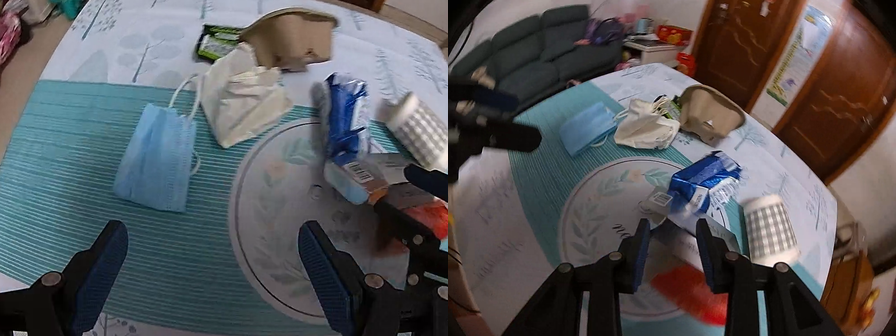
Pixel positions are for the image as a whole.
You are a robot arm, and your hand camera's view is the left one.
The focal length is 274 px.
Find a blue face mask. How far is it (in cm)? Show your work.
Position in the image: (158, 158)
Opposite edges: (135, 128), (193, 148)
Span in pixels = √((193 - 135)² + (148 - 128)²) = 61 px
True span ≈ 5.2 cm
Depth = focal length · true span / span in pixels = 274 · 5.2 / 61 = 23.4 cm
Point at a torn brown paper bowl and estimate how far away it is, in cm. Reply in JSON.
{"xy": [295, 40], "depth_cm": 22.9}
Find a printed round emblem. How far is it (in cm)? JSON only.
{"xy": [277, 209], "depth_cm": 23.2}
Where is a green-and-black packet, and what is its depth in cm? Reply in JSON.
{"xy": [217, 42], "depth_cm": 29.0}
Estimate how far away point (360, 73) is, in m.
0.314
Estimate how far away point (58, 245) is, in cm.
21.0
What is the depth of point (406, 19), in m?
1.547
